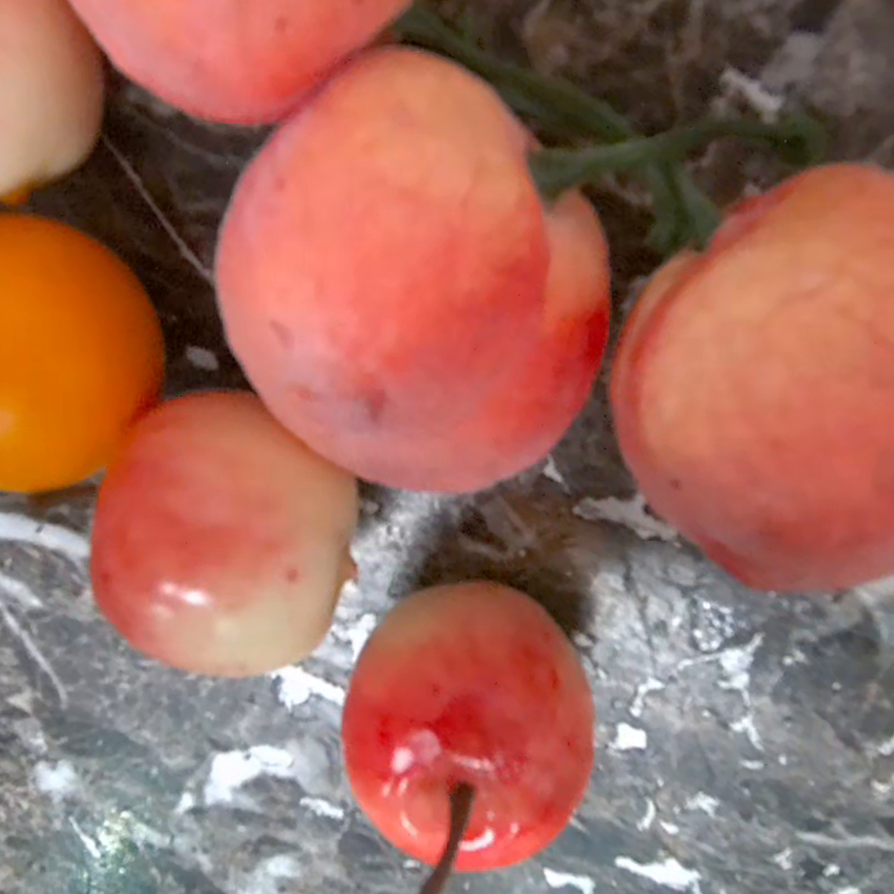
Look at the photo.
How far back from the lens is the small red fruit at (468, 702)?
Answer:
~10.7 cm
The small red fruit at (468, 702) — how wide is it in reality?
Answer:
~3.3 cm
